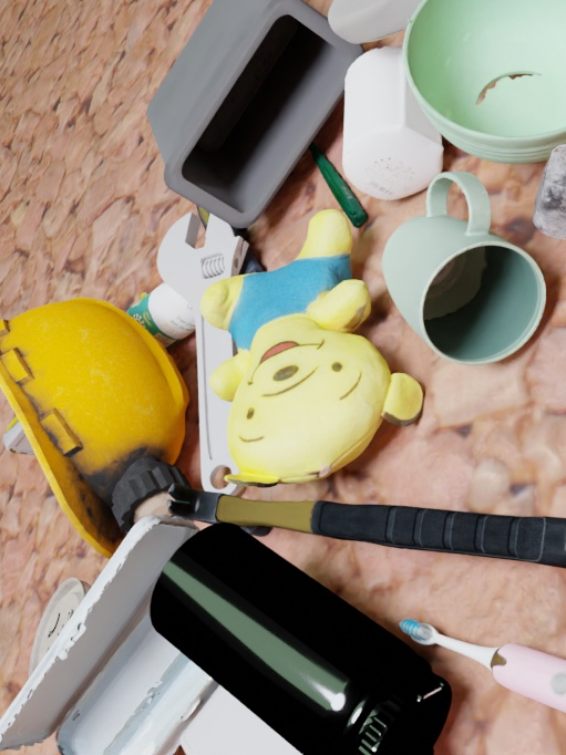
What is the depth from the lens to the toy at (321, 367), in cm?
75.4
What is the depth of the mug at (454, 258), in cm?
66.2
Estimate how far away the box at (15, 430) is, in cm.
107.8
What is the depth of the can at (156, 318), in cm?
97.8
